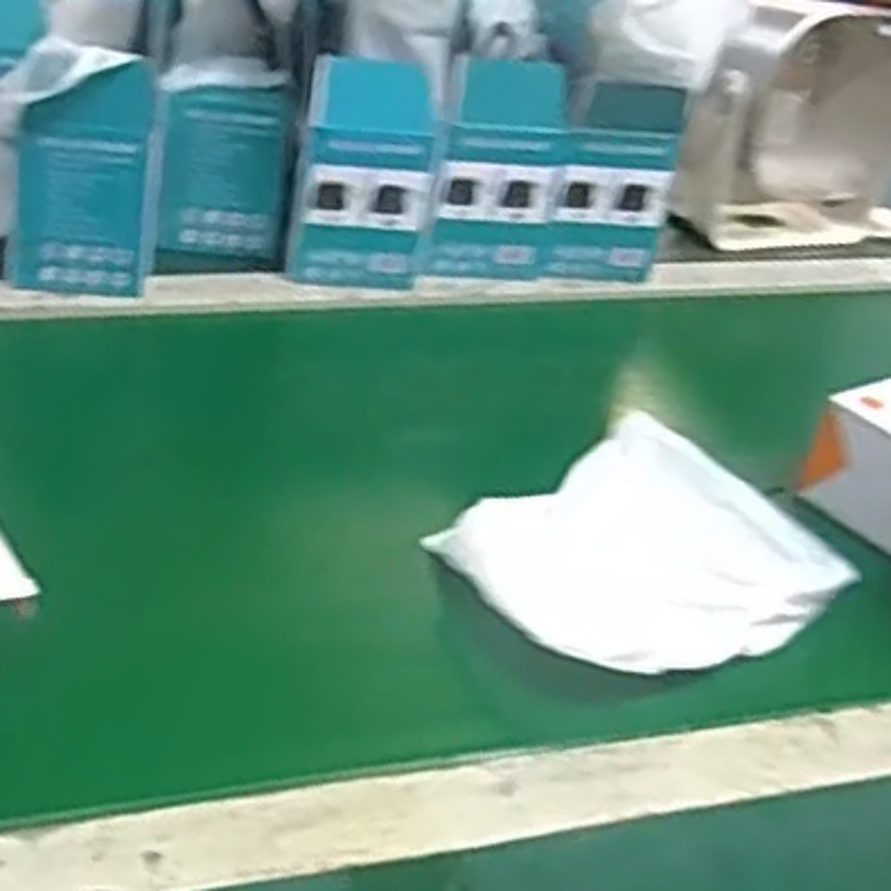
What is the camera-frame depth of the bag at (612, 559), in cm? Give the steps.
Edge pixels: (422, 540), (857, 578)
Actual span parallel to the image plane ≈ 20.1 cm
Apparent span = √((857 - 422)² + (578 - 540)²) = 437 px
Focal length ≈ 1350 px
Depth = focal length × actual span / apparent span = 1350 × 20.1 / 437 = 62.1 cm
